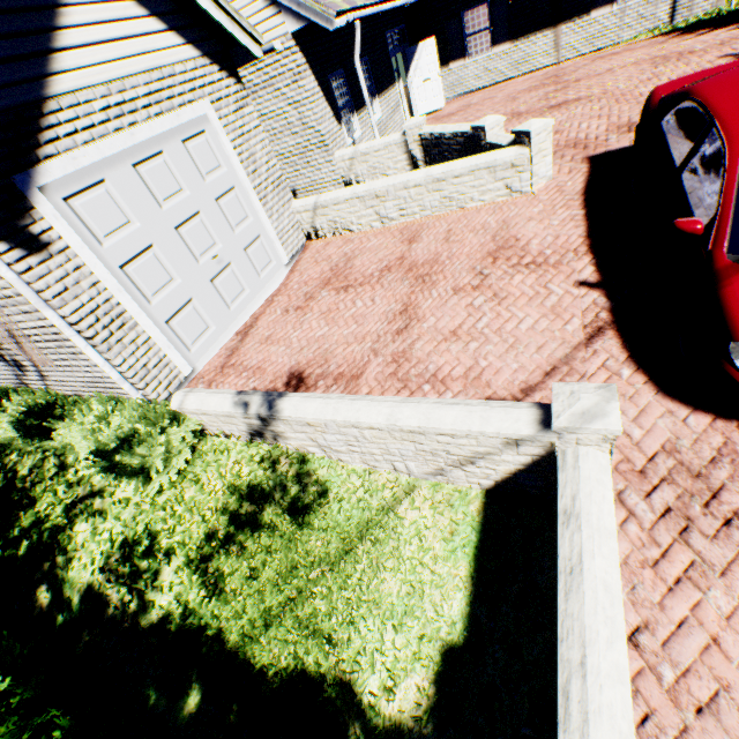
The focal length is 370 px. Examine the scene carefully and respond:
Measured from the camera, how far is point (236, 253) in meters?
6.74

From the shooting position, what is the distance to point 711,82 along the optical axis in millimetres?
4082

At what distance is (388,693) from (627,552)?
7.89 ft

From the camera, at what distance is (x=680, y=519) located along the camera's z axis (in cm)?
325

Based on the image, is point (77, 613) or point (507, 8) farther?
point (507, 8)

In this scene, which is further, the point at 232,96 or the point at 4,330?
the point at 232,96

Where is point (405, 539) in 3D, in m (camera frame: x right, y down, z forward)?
(0.38, 1.78, 3.87)

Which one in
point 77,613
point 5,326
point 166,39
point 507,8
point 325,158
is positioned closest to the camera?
point 77,613

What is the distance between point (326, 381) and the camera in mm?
5398

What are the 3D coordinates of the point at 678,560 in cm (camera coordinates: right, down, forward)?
(258, 160, 309)

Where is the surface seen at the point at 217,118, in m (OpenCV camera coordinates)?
(-2.58, -4.27, 6.29)

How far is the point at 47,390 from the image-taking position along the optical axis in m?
6.45

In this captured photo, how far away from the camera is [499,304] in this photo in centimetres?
520

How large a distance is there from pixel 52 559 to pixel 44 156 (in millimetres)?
5200

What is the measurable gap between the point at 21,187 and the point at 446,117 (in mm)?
14056

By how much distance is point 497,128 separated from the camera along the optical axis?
6895 millimetres

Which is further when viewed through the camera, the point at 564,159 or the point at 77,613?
the point at 564,159

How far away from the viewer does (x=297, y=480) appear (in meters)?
4.61

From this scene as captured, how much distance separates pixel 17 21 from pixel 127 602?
21.7 feet

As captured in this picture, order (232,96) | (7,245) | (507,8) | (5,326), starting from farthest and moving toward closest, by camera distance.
(507,8) > (232,96) > (5,326) > (7,245)

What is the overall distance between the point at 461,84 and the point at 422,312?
15.3 m

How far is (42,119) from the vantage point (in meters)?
4.14

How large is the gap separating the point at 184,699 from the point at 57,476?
13.0 ft
